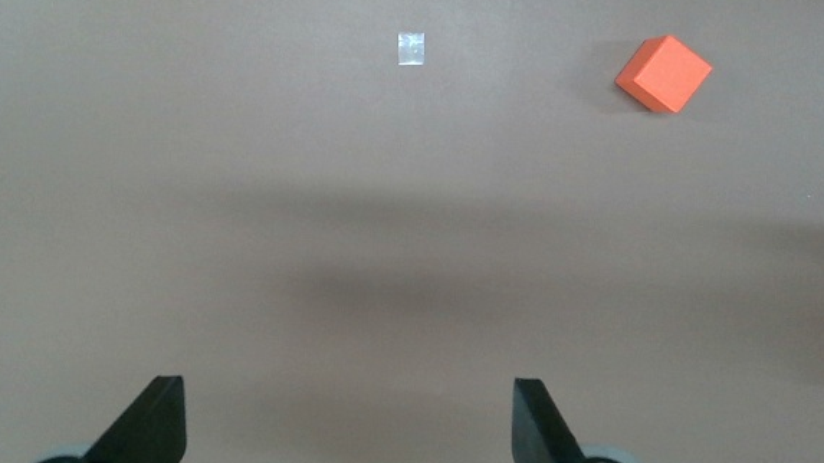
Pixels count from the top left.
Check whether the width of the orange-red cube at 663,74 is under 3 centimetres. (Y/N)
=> N
